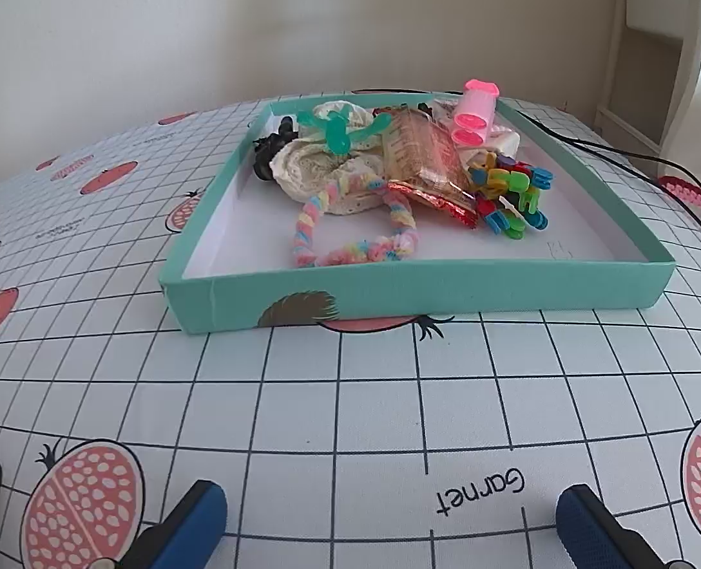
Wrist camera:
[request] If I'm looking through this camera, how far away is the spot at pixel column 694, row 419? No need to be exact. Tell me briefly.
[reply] I'd estimate 11 centimeters.
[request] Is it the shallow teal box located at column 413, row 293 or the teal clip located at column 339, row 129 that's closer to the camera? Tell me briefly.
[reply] The shallow teal box, by the look of it.
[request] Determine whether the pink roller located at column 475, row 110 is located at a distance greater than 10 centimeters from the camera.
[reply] yep
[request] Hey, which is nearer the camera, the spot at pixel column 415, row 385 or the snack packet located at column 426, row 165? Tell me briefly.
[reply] The spot at pixel column 415, row 385 is nearer.
